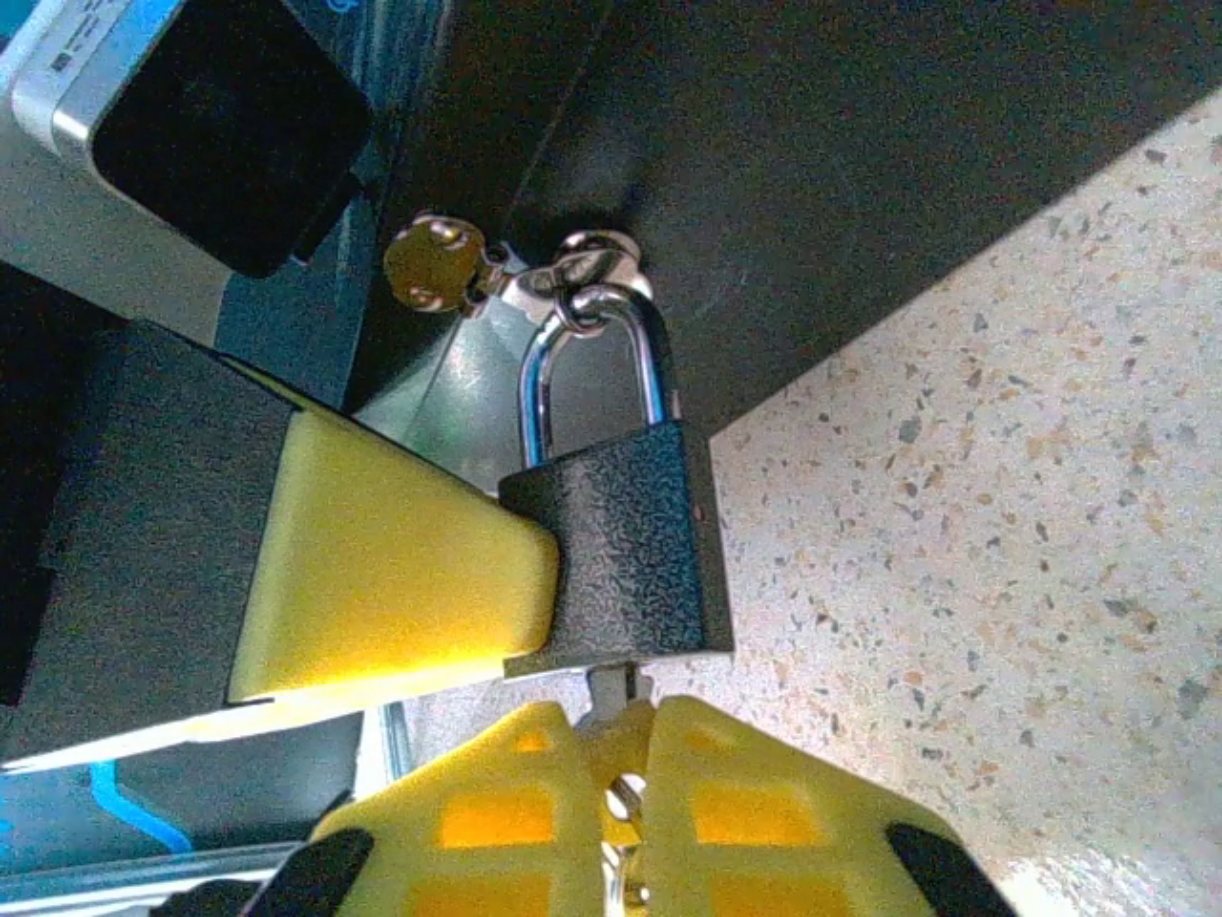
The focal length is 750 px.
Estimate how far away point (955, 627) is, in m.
0.113
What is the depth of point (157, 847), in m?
0.736
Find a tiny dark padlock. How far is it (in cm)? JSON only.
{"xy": [625, 505], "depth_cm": 9.4}
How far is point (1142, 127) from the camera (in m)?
0.090
